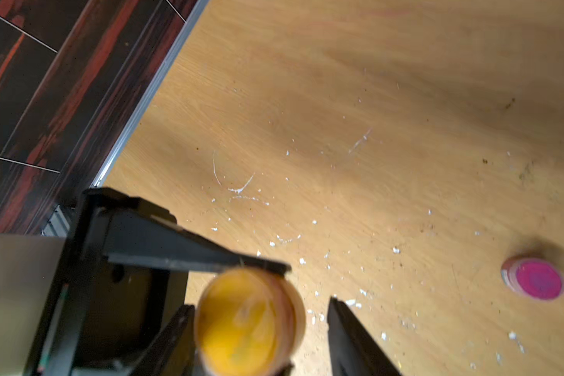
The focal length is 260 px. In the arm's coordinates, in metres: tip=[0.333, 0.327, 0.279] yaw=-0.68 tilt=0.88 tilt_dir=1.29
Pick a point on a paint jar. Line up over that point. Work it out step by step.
Paint jar: pixel (246, 335)
Going straight down, the gripper lands at: (256, 316)
Error right in the picture: about 0.003 m
Error up in the picture: about -0.002 m
Picture right, in the arm's axes = (cos(yaw), sin(yaw)) = (cos(-0.68), sin(-0.68)) = (0.778, -0.629)
Picture up, in the arm's axes = (-sin(yaw), cos(yaw)) = (0.629, 0.778)
Move = error right * picture right + error up * picture up = 0.003 * (0.778, -0.629) + (-0.002) * (0.629, 0.778) = (0.001, -0.003) m
Goal = tip + move = (0.333, 0.327) + (0.001, -0.003) = (0.334, 0.324) m
Length of the move = sqrt(0.001^2 + (-0.003)^2) = 0.003 m
Lined up already (within 0.02 m)? 0.003 < 0.02, so yes
